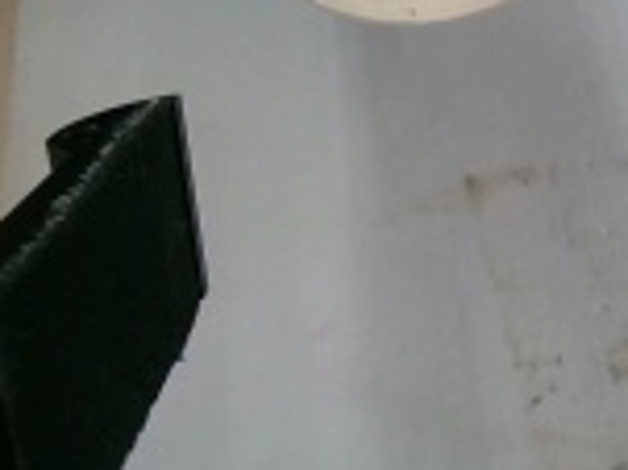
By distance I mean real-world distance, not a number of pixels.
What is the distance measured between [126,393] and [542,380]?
0.579 feet

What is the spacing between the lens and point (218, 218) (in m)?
0.282

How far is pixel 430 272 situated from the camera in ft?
0.872

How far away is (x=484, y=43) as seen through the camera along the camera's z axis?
1.013 ft

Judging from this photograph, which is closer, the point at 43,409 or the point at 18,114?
the point at 43,409

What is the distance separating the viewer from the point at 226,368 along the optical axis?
257 millimetres

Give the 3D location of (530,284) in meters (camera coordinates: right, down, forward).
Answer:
(0.064, 0.015, 0.261)

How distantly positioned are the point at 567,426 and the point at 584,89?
118mm

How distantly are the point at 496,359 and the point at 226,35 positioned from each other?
0.148m

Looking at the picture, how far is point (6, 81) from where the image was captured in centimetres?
31.6

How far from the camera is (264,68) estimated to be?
31.0 cm

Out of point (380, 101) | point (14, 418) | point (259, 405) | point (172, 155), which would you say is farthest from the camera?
point (380, 101)

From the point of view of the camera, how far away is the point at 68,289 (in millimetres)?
83

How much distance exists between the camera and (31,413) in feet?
0.254

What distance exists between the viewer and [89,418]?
85 millimetres

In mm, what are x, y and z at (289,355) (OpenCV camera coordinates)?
(-5, 33, 257)

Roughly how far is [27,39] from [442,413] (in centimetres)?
19.1

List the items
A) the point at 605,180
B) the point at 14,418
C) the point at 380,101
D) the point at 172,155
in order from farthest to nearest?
the point at 380,101, the point at 605,180, the point at 172,155, the point at 14,418

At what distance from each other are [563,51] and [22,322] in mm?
263

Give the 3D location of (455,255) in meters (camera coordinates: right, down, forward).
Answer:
(0.043, 0.006, 0.268)

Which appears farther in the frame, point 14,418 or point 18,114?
point 18,114

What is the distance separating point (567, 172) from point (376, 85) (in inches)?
2.78

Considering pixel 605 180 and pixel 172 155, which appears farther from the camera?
pixel 605 180
